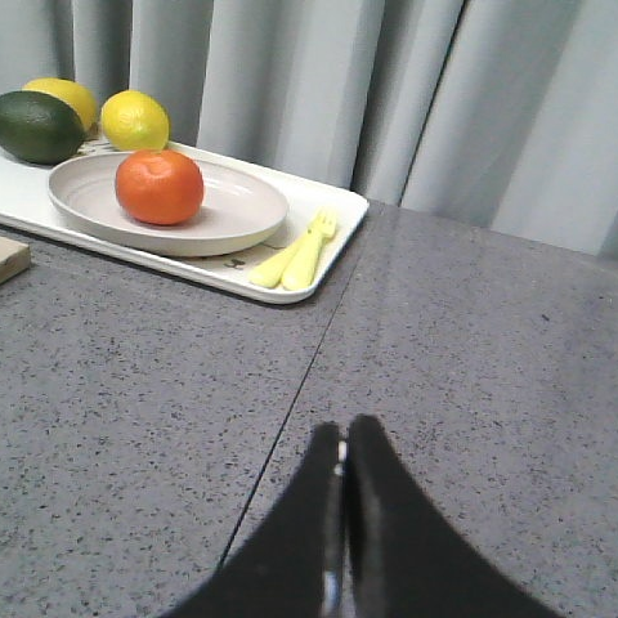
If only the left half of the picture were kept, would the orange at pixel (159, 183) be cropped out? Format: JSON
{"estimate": "no"}
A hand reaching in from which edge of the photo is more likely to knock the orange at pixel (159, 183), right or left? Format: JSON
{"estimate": "left"}
